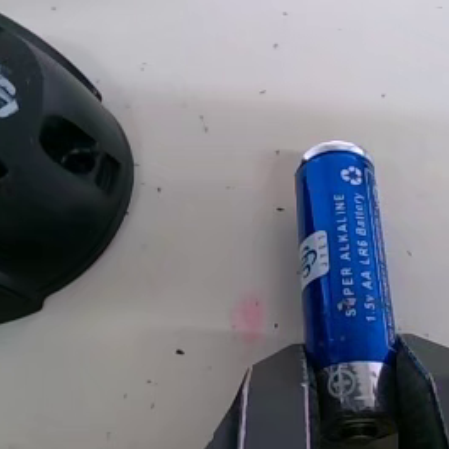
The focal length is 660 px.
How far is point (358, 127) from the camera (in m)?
0.127
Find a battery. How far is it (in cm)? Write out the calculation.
Location: (349, 326)
Opposite edges: (302, 295), (388, 286)
Span in pixels = √((388 − 302)² + (295 − 286)²) = 86 px
Actual span ≈ 1.3 cm
Distance from the camera = focal length × actual span / span in pixels = 660 × 1.3 / 86 = 10.0 cm
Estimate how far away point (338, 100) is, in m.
0.131
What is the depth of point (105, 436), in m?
0.097
